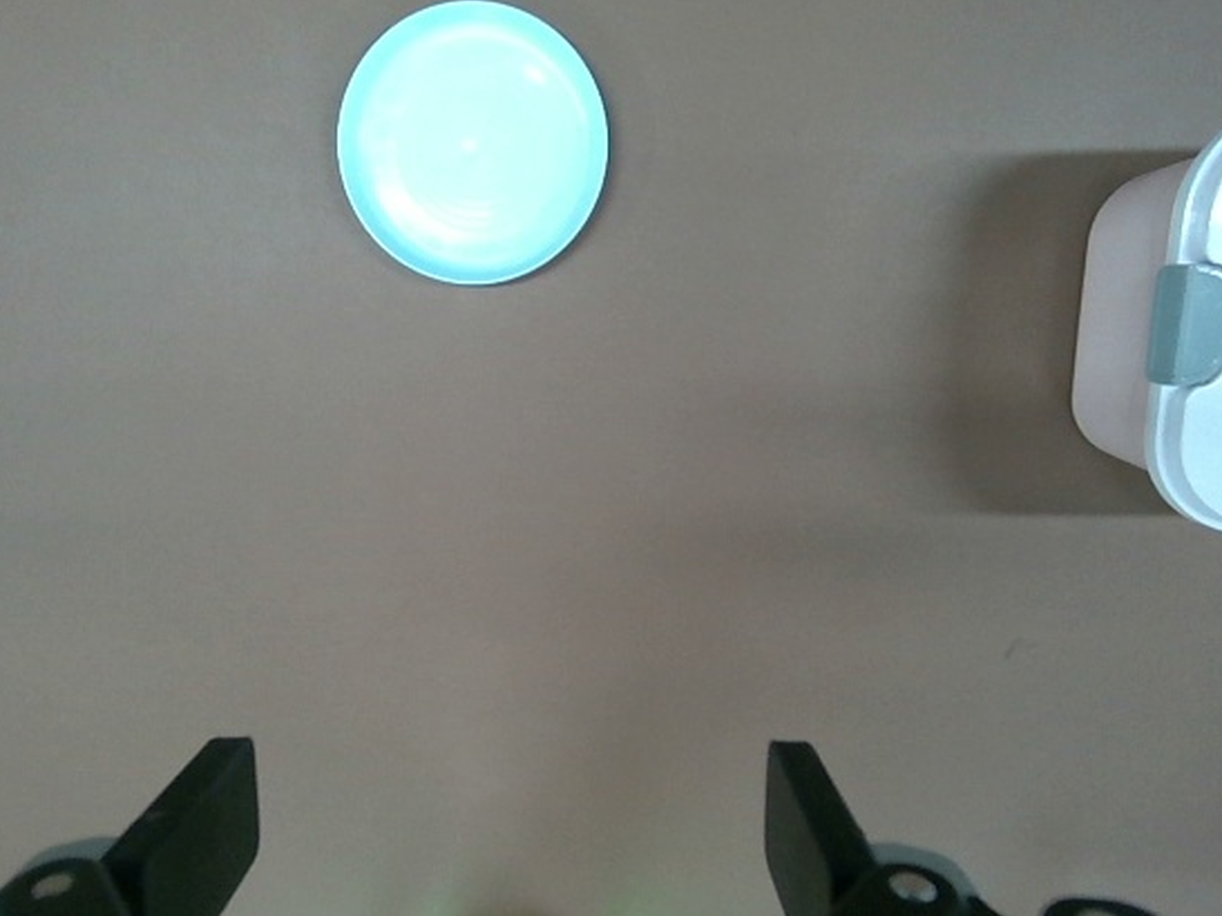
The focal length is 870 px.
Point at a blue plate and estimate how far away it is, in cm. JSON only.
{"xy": [472, 139], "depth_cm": 59.7}
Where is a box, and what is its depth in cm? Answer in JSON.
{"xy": [1196, 342], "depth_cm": 46.4}
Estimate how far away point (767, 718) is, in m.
0.682
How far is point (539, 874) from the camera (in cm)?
71.5
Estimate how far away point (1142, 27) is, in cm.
57.7
